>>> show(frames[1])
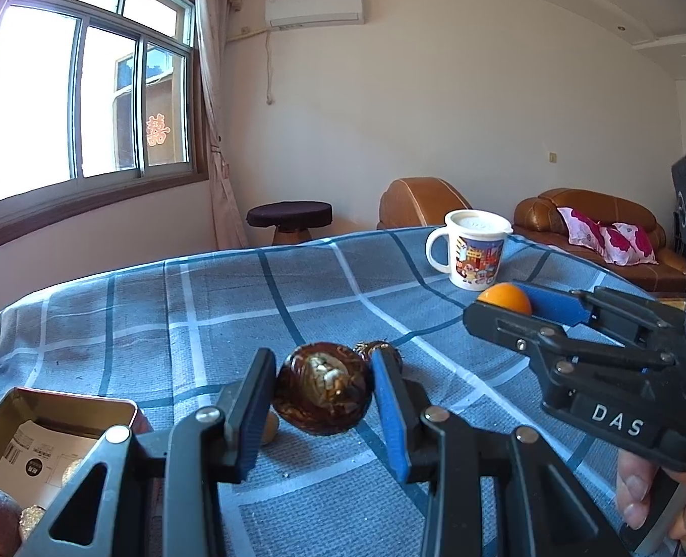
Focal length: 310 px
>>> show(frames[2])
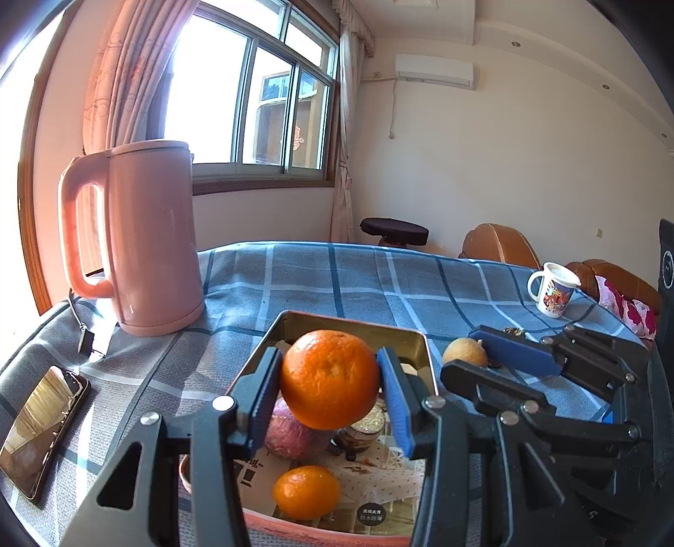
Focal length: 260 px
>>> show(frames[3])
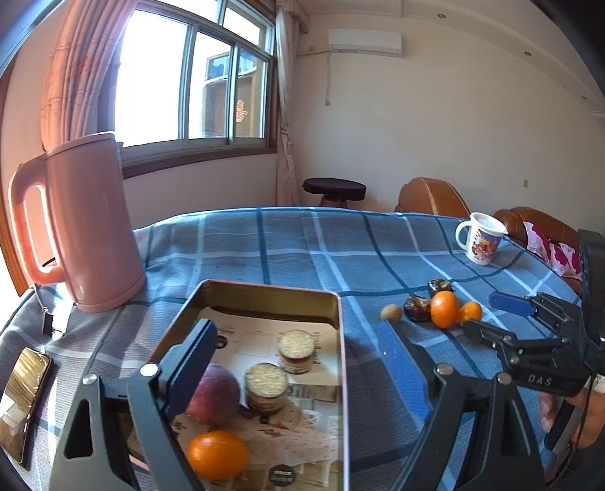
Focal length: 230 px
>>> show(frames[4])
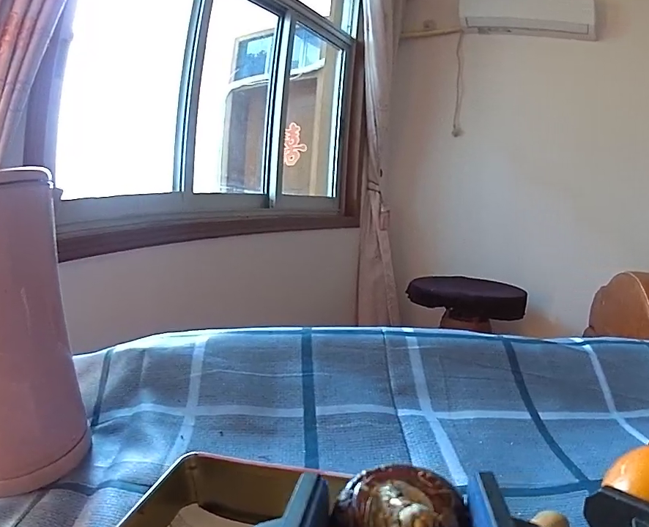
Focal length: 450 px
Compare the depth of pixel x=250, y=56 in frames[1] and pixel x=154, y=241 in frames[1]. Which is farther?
Pixel x=250, y=56 in frames[1].
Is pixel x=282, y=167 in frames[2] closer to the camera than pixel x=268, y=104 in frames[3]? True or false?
True.
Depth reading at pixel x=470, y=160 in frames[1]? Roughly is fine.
227 cm.
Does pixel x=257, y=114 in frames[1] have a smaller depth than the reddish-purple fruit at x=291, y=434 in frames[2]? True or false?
False.
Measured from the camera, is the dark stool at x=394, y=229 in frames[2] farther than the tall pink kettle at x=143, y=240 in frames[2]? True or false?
True.
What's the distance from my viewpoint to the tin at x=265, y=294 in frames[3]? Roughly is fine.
24 cm.
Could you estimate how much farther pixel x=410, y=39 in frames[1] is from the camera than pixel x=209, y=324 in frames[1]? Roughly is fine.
160 cm.
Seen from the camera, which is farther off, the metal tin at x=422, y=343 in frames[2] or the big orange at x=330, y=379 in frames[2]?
The metal tin.
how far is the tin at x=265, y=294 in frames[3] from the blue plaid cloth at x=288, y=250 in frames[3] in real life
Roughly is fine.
14 cm.
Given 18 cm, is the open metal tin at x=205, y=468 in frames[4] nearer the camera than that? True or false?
False.
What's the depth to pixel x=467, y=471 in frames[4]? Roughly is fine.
28 cm.
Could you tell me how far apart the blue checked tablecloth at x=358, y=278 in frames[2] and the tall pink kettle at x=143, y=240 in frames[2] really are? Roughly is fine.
31 cm.
